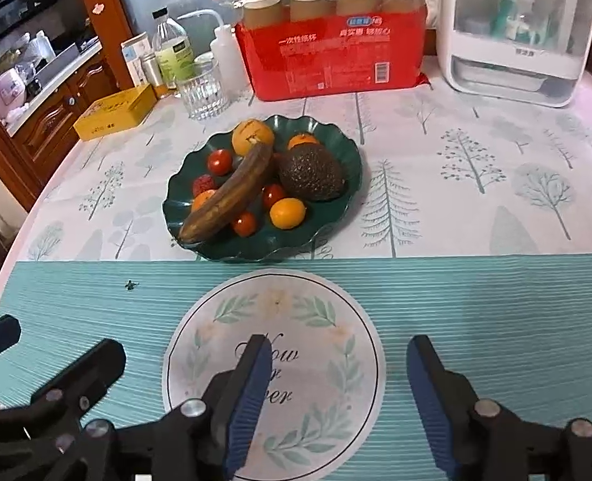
### For this image, determine the depth of the spot at x=558, y=345. Give it in centimetres.
Roughly 22.7 cm.

### From where this photo was taken, how far away is the spot at x=164, y=365 in centimetres?
Its depth is about 29.4 cm.

### Could you check if the spot at x=468, y=427 is closer to the camera than 9.3 cm?
yes

### For this image, determine the depth of the spot at x=280, y=425. Give it in centimetres.
It's about 24.5 cm away.

### what depth is the spot at x=468, y=44 at
Give it in centimetres.
Its depth is about 39.7 cm.

### Please determine how far apart the spot at x=164, y=365 and the spot at x=264, y=291 are. Give it in centimetres.
Best guess: 12.4 cm.

